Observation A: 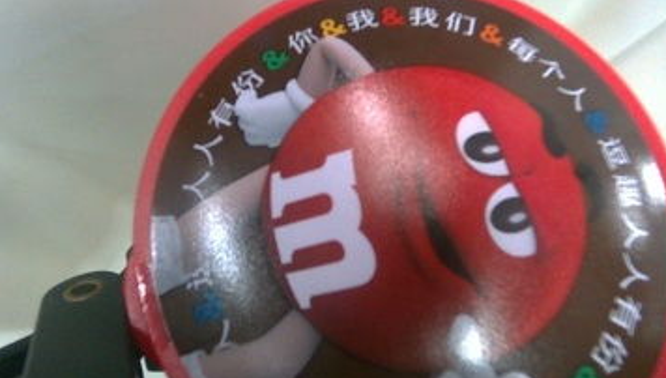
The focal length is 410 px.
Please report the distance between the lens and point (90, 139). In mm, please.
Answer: about 85 millimetres
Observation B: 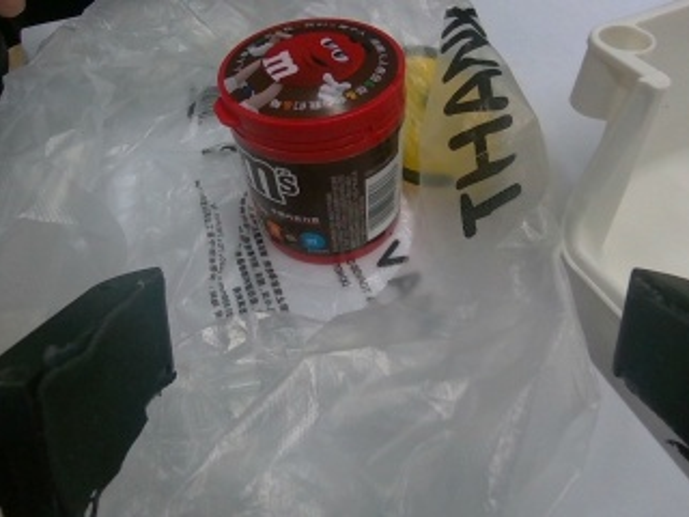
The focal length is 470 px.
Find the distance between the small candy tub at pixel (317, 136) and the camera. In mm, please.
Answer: about 144 millimetres
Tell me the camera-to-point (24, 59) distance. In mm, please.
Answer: about 314 millimetres
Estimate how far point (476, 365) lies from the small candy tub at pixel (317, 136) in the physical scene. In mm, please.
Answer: about 82 millimetres
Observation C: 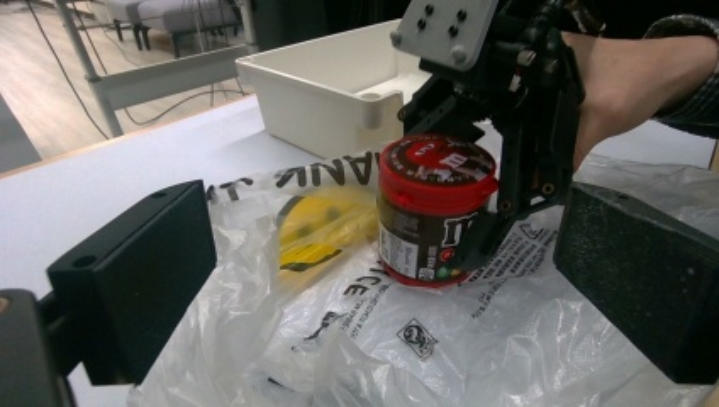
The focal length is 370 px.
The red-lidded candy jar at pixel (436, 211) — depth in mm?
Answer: about 192 millimetres
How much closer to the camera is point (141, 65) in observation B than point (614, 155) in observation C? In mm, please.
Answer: 132 millimetres
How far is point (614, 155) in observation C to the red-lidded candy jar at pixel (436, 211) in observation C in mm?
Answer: about 290 millimetres
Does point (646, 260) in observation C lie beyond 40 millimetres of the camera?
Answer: yes
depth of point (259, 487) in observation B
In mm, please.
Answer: about 121 millimetres
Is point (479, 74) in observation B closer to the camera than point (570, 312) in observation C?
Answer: no
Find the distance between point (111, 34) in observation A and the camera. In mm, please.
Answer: about 63 millimetres
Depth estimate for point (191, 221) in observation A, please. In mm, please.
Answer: about 42 millimetres
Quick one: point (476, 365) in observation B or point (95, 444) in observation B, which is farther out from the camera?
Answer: point (476, 365) in observation B
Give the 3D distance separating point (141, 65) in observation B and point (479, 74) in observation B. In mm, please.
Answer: about 169 millimetres
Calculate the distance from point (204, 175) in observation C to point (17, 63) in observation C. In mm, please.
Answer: about 3620 millimetres
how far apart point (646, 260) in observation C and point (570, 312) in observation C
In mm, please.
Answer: about 96 millimetres
